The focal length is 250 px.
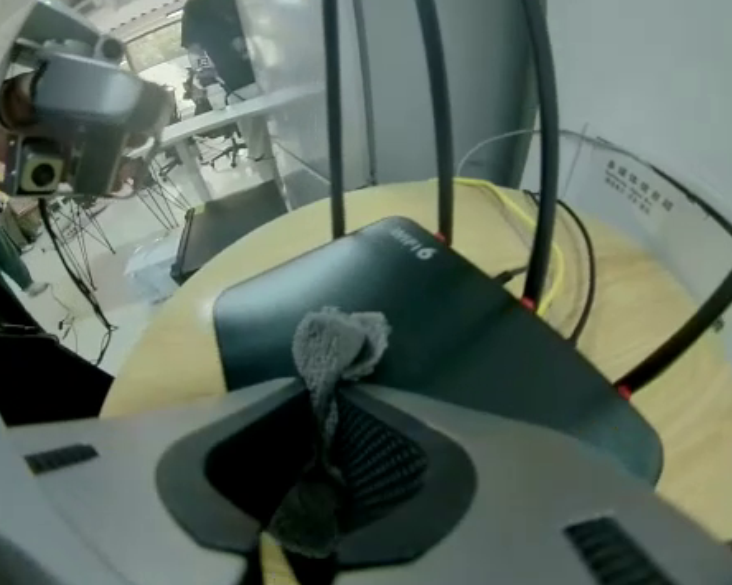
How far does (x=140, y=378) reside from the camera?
16.4cm

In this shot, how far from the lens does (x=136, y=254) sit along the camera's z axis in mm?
1045

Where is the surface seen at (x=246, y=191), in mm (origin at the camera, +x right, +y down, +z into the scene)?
(-463, -388, 844)

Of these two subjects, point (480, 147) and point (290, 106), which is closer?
point (290, 106)

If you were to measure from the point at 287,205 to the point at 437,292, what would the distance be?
74.1 cm

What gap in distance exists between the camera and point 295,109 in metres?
0.41

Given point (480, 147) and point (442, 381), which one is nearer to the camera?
point (442, 381)

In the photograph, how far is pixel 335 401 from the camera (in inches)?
4.10

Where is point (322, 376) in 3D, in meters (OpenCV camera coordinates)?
(-0.018, 0.036, 0.103)

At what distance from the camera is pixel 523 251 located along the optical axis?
0.24 m

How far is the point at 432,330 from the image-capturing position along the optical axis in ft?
0.46

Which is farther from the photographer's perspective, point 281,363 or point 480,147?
point 480,147

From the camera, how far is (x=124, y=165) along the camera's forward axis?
0.10 m

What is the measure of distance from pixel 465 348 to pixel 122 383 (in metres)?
0.27

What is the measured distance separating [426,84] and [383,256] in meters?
0.35

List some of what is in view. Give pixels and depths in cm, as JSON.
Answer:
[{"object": "small grey cloth", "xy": [338, 346], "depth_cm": 10.5}]

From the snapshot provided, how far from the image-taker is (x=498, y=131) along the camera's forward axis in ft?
1.67

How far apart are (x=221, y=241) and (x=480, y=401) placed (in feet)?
2.49
